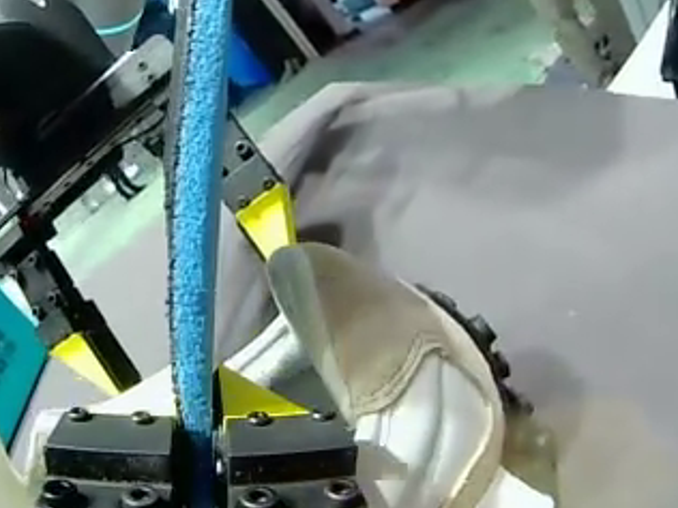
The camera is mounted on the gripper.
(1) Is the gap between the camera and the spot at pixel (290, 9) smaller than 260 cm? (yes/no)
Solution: No
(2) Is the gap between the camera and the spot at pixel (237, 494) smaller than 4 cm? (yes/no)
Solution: No
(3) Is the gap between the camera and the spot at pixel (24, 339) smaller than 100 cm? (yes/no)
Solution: Yes
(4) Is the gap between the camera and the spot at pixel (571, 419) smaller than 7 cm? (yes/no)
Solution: No
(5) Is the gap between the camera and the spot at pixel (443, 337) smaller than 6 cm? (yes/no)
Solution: No
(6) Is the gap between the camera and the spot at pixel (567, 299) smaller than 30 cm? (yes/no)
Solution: Yes
